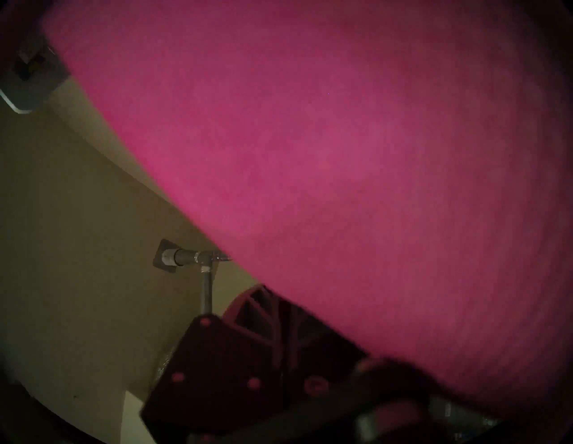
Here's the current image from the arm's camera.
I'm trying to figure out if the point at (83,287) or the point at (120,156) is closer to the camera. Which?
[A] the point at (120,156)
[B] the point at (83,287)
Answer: B
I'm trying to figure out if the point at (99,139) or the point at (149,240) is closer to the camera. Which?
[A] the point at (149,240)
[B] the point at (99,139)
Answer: B
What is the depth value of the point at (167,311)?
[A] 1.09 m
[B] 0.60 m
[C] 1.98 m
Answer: C
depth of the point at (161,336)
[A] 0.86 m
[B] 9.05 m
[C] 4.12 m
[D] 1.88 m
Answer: D
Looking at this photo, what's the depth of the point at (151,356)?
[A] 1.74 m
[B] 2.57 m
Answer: A
